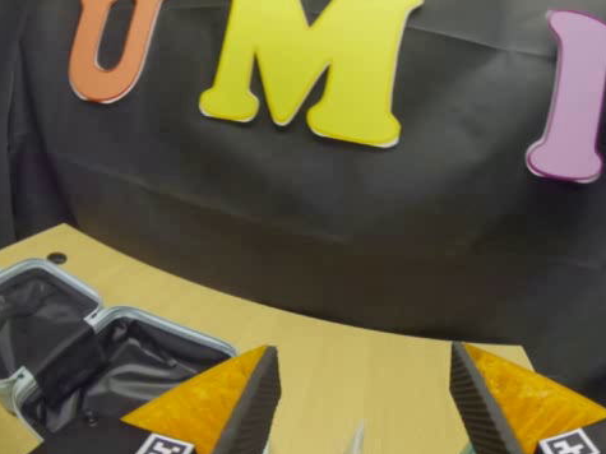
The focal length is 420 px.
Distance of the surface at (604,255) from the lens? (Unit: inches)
26 inches
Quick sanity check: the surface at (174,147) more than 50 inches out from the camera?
No
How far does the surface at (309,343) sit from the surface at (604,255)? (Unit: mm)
600 millimetres
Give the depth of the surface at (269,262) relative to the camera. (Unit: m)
0.82 metres
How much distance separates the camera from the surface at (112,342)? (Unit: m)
0.58 metres
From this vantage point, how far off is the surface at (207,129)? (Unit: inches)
30 inches
